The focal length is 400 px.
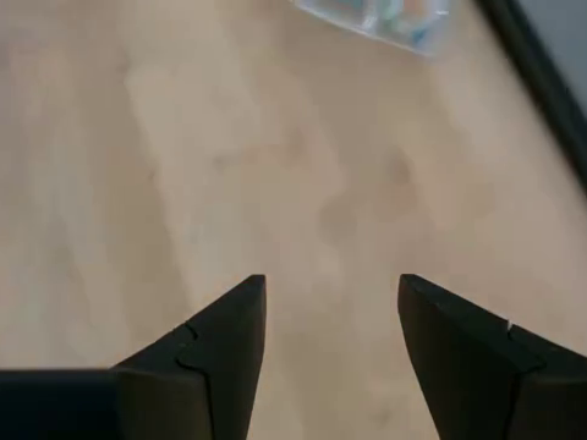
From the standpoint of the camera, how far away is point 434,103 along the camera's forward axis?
1.012 ft

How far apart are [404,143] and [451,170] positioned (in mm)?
41

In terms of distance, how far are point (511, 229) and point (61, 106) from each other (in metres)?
0.358

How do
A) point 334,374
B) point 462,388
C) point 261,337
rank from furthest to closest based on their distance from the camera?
point 334,374
point 261,337
point 462,388

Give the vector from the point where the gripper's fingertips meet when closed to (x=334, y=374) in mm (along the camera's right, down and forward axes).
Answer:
(17, 84, 155)

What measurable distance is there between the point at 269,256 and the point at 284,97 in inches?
4.99

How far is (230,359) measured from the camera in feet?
0.226

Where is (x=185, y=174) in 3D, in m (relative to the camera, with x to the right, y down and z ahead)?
(-0.082, -0.035, 0.299)

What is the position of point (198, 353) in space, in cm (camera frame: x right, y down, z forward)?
(-1.5, 2.1, 6.3)

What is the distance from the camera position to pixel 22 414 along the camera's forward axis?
36 millimetres

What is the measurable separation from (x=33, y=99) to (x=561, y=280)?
424 mm

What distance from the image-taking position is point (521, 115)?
11.97 inches

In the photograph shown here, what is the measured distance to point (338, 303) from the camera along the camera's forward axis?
0.900ft

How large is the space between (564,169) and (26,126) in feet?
1.367

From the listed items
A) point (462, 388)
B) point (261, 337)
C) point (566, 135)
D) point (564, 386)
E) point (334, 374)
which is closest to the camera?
point (564, 386)

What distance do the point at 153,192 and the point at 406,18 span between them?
24.9cm

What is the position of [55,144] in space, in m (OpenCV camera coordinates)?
(-0.186, -0.059, 0.308)

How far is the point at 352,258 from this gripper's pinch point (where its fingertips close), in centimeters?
17.6

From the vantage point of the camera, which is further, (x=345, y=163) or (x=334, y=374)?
(x=345, y=163)

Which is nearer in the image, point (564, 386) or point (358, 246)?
point (564, 386)

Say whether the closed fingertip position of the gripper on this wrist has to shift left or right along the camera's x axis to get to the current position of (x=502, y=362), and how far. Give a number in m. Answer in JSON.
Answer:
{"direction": "right", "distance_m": 0.022}

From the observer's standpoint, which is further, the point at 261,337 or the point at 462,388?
the point at 261,337

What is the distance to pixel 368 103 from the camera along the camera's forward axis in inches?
12.20

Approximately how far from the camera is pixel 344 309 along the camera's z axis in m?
0.273

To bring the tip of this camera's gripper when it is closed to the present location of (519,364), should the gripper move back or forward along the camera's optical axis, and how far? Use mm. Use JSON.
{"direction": "back", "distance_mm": 50}

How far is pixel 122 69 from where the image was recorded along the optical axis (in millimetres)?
322

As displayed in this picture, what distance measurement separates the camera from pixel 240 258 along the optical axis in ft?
0.930
